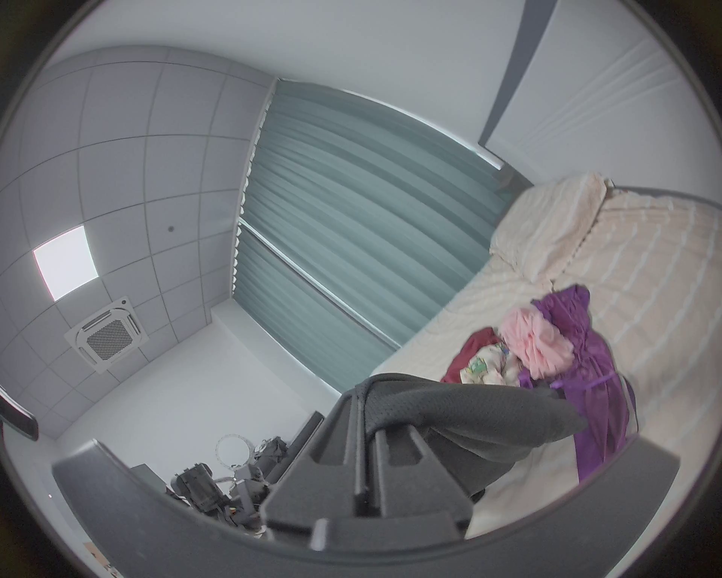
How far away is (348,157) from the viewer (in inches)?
57.23

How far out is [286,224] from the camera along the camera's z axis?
2.006 meters

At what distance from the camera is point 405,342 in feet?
6.465

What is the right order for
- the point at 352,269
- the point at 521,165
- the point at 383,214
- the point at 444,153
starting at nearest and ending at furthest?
the point at 521,165
the point at 444,153
the point at 383,214
the point at 352,269

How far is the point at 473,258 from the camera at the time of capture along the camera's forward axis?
4.549 feet

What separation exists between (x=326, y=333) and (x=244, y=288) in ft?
5.331

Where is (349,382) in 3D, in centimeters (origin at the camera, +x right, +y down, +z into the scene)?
(-15.6, 135.5, 267.8)

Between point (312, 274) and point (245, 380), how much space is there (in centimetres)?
210.7

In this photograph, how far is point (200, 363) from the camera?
246.5 centimetres

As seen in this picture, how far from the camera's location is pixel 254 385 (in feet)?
8.637

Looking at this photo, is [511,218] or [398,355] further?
[398,355]

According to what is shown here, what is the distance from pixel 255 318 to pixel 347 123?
3.076 m

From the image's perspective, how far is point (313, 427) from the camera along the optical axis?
7.663 feet

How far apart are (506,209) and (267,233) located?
2.406 m

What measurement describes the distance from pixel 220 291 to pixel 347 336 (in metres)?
2.340

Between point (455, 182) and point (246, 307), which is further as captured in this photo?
point (246, 307)

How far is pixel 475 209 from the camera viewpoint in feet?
4.084

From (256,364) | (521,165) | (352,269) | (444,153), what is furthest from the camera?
(256,364)

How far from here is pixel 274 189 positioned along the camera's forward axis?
1888 millimetres

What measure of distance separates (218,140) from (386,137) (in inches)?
64.89

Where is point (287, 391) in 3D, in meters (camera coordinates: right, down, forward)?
(-1.130, 1.569, 2.700)

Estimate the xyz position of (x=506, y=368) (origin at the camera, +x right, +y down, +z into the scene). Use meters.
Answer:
(0.312, 0.169, 0.339)

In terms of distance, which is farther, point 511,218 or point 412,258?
point 412,258
